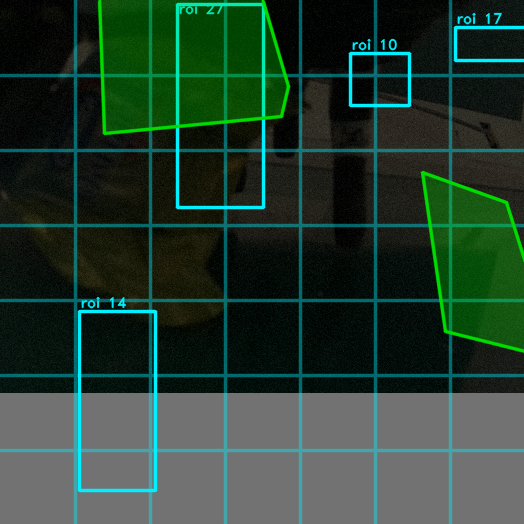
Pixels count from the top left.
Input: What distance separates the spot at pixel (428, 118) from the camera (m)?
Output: Roughly 0.506 m
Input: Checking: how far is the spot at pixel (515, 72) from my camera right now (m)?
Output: Roughly 0.584 m
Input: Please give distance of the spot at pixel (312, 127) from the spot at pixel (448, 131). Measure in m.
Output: Roughly 0.182 m
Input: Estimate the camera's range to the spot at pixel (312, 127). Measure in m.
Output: Roughly 0.444 m
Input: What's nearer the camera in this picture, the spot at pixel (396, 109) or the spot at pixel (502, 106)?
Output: The spot at pixel (396, 109)
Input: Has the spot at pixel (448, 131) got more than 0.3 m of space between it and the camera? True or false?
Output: True
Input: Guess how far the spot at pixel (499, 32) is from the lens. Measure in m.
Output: Roughly 0.567 m
